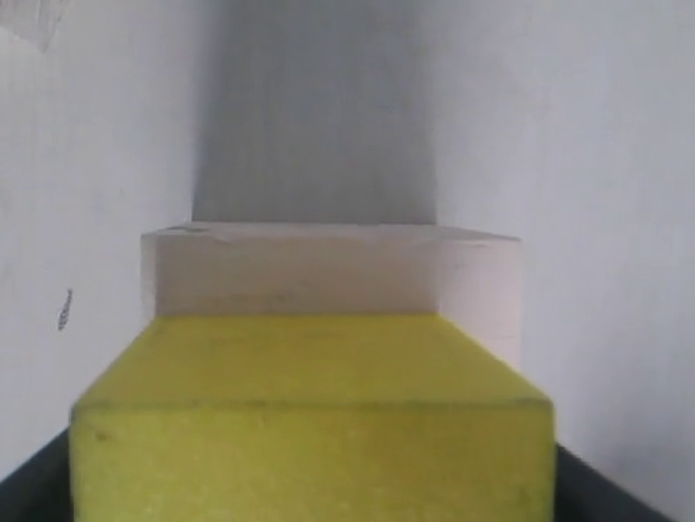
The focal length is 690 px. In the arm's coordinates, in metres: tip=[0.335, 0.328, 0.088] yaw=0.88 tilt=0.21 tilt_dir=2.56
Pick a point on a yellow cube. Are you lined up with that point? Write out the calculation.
Yellow cube: pixel (288, 475)
Spot straight below the gripper: (297, 467)
Offset right in the picture ≈ -0.001 m
Offset up in the picture ≈ 0.014 m
Picture right, in the arm's axes = (cos(yaw), sin(yaw)) = (cos(0.88), sin(0.88)) = (0.637, 0.771)
Picture up, in the arm's axes = (-sin(yaw), cos(yaw)) = (-0.771, 0.637)
Move = offset right × picture right + offset up × picture up = -0.001 × (0.637, 0.771) + 0.014 × (-0.771, 0.637) = (-0.011, 0.008) m
Target = tip + move = (0.335, 0.328) + (-0.011, 0.008) = (0.324, 0.336) m
Length of the move = √((-0.011)² + 0.008²) = 0.014 m
Lined up (within 0.02 m)? 0.014 < 0.02, so yes
